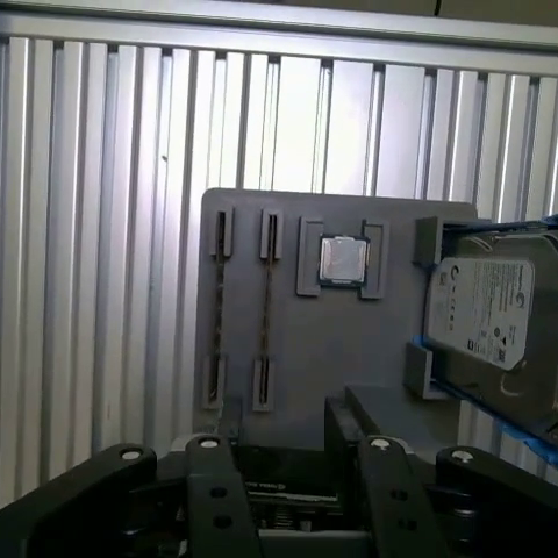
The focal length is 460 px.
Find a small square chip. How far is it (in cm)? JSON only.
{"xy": [344, 255], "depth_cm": 33.0}
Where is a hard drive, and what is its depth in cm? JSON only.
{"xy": [517, 343], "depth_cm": 23.3}
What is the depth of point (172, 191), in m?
0.34
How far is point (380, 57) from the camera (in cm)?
33.6
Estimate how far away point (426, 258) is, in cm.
32.1
